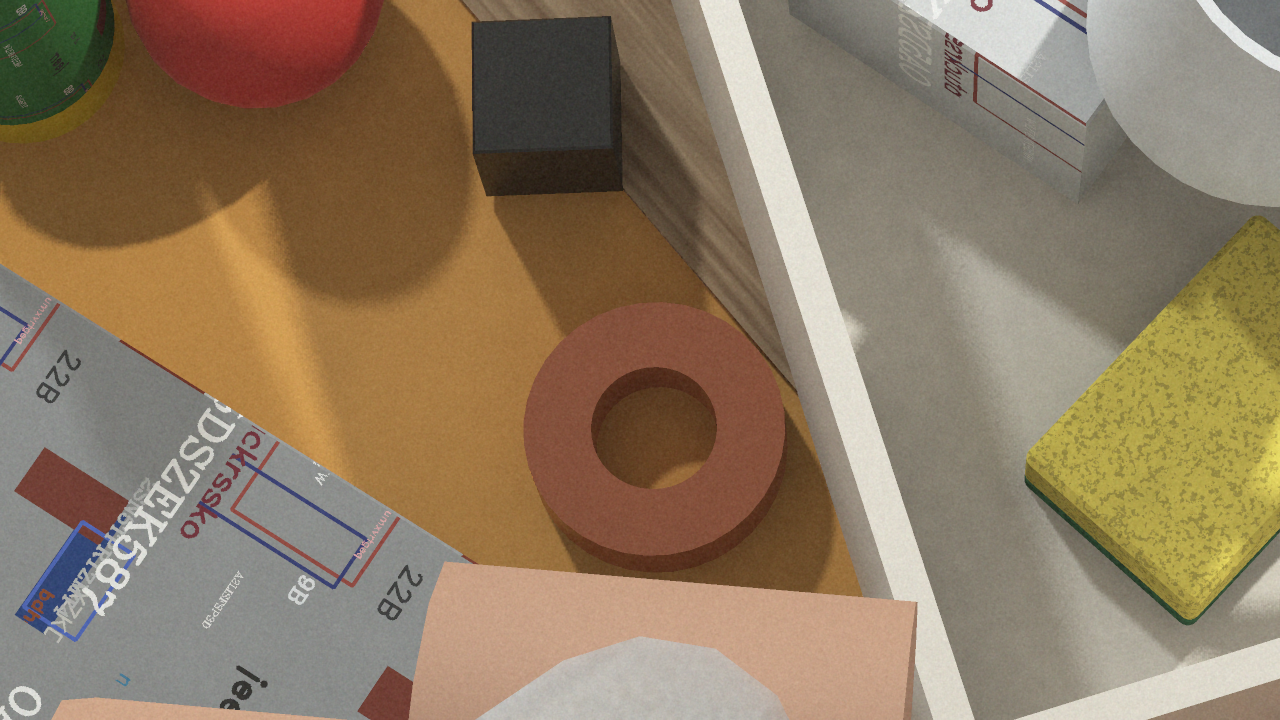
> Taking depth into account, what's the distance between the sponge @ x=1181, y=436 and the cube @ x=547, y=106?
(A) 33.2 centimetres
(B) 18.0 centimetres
(B)
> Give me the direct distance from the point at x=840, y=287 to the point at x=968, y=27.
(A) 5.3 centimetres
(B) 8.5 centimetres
(B)
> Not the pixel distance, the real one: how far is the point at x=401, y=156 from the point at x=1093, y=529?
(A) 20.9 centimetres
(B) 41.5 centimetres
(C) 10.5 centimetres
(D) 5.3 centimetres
(A)
